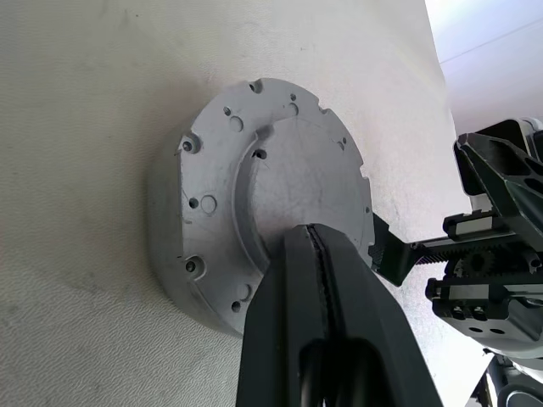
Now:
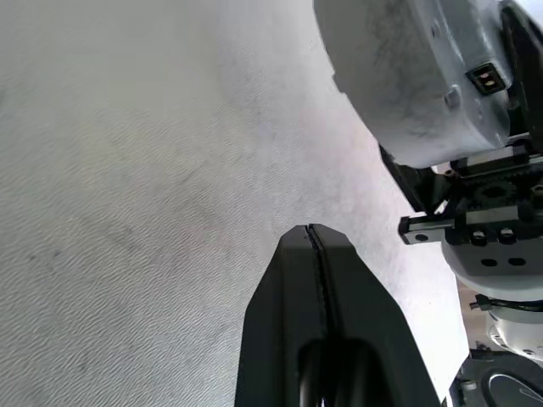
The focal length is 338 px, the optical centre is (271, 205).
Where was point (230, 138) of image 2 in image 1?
hidden
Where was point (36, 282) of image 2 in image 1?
out of view
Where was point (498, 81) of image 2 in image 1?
moved
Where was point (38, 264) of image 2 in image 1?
out of view
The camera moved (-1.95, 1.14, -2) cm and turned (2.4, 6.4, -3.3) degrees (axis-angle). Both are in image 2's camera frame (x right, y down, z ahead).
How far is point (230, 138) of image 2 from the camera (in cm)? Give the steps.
Same point in image 1: hidden, so can't triangulate
Depth ≈ 16.5 cm
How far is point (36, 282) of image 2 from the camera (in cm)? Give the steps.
Same point in image 1: out of view, so can't triangulate
Depth ≈ 9.2 cm
